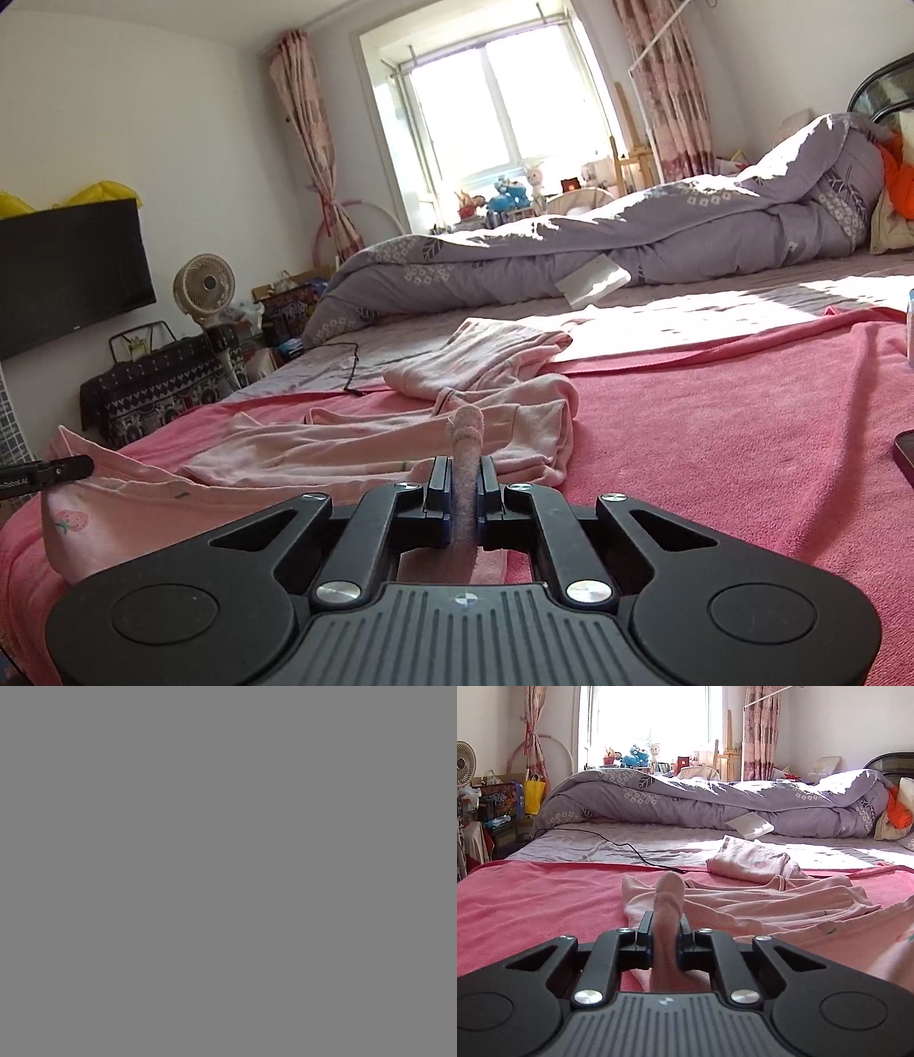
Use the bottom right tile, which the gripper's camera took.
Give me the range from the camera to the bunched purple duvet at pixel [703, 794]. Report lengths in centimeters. About 108.1 cm from the camera.
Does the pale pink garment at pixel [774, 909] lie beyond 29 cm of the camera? Yes
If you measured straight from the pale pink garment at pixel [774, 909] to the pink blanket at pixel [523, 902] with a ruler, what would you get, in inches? Roughly 14.6 in.
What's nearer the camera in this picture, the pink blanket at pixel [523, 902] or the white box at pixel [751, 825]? Should be the pink blanket.
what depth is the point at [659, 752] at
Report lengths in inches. Somewhere near 119.0 in.
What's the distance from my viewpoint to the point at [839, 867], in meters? Maybe 0.698 m.
